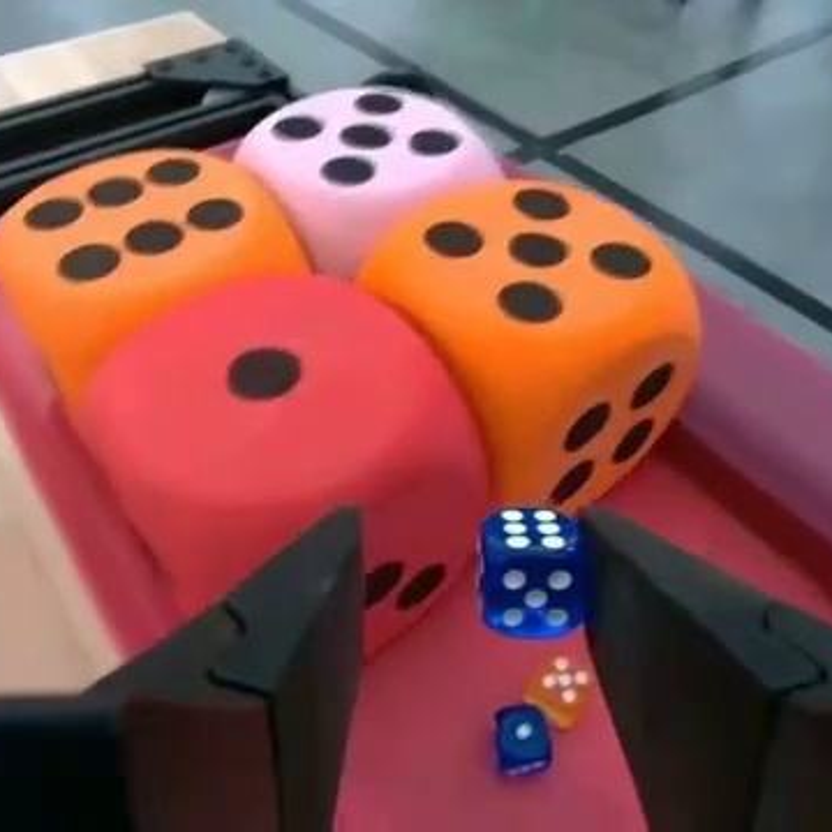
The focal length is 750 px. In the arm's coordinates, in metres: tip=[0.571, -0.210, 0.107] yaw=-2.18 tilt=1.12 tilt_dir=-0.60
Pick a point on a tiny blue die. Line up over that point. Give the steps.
Tiny blue die: at (535, 574)
Going straight down, the gripper lands at: (481, 538)
Error right in the picture ≈ 0.007 m
Error up in the picture ≈ -0.005 m
Picture right, in the arm's axes = (cos(yaw), sin(yaw)) = (cos(-2.18), sin(-2.18)) = (-0.572, -0.820)
Picture up, in the arm's axes = (-sin(yaw), cos(yaw)) = (0.820, -0.572)
Move = error right * picture right + error up * picture up = 0.007 * (-0.572, -0.820) + (-0.005) * (0.820, -0.572) = (-0.008, -0.003) m
Target = tip + move = (0.571, -0.210) + (-0.008, -0.003) = (0.563, -0.213) m
Distance to move = sqrt((-0.008)^2 + (-0.003)^2) = 0.009 m
Already lined up (within 0.02 m)? 0.009 < 0.02, so yes
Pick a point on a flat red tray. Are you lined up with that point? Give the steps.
Flat red tray: at (828, 500)
Going straight down, the gripper lands at: (481, 538)
Error right in the picture ≈ 0.112 m
Error up in the picture ≈ 0.072 m
Picture right, in the arm's axes = (cos(yaw), sin(yaw)) = (cos(-2.18), sin(-2.18)) = (-0.572, -0.820)
Picture up, in the arm's axes = (-sin(yaw), cos(yaw)) = (0.820, -0.572)
Move = error right * picture right + error up * picture up = 0.112 * (-0.572, -0.820) + 0.072 * (0.820, -0.572) = (-0.005, -0.133) m
Target = tip + move = (0.571, -0.210) + (-0.005, -0.133) = (0.566, -0.343) m
Distance to move = sqrt((-0.005)^2 + (-0.133)^2) = 0.133 m
Lined up (within 0.02 m)? 0.133 >= 0.02, so no
